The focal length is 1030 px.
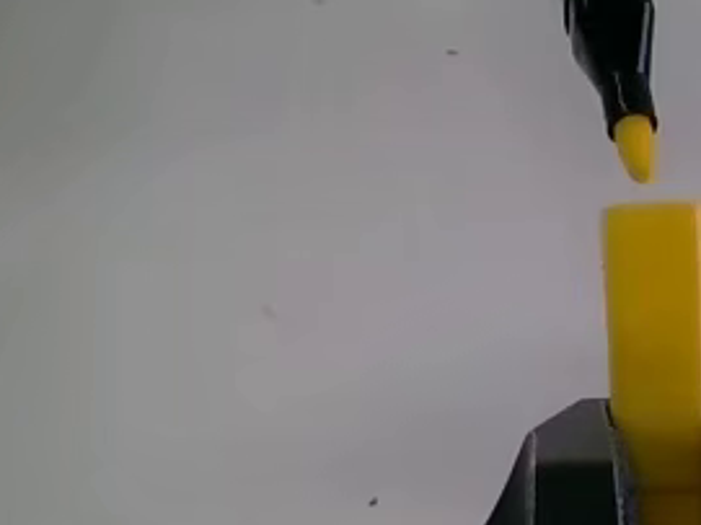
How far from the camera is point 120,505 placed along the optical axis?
0.20 m

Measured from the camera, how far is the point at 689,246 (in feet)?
0.31

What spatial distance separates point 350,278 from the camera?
229 mm

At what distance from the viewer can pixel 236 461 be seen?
0.20m

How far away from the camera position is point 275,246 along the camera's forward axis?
23.2cm

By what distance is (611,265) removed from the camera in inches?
3.74

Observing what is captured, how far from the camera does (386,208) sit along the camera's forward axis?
24.0 cm
